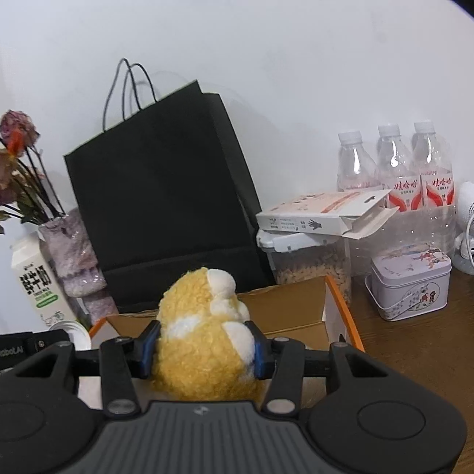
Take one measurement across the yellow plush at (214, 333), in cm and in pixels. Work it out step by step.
Real size: about 3.8 cm
Endpoints: (160, 335), (250, 333)
Apparent size = sqrt((250 - 160)^2 + (335 - 333)^2) = 90 px
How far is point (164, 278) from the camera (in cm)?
38.0
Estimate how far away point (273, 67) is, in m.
0.304
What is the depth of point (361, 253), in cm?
31.7
